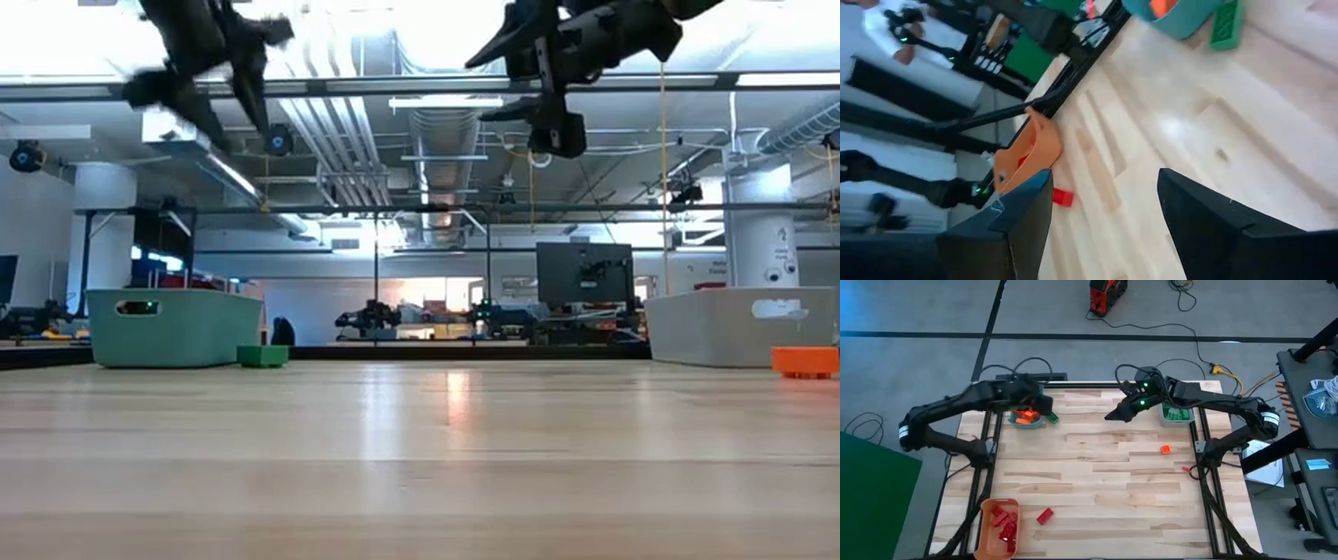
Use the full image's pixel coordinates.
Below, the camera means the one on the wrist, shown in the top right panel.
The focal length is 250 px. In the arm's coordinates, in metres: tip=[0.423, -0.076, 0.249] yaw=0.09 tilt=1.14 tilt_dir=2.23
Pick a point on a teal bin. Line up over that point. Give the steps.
Teal bin: at (1182, 16)
Going straight down, the gripper lands at: (1288, 236)
Error right in the picture ≈ -0.016 m
Error up in the picture ≈ 0.299 m
Picture right, in the arm's axes = (cos(yaw), sin(yaw)) = (cos(0.09), sin(0.09)) = (0.996, 0.090)
Picture up, in the arm's axes = (-sin(yaw), cos(yaw)) = (-0.090, 0.996)
Move = error right × picture right + error up × picture up = -0.016 × (0.996, 0.090) + 0.299 × (-0.090, 0.996) = (-0.043, 0.296) m
Goal = tip + move = (0.423, -0.076) + (-0.043, 0.296) = (0.380, 0.220) m
Distance to move = √((-0.043)² + 0.296²) = 0.299 m
Already lined up (within 0.02 m)? 0.299 ≥ 0.02, so no
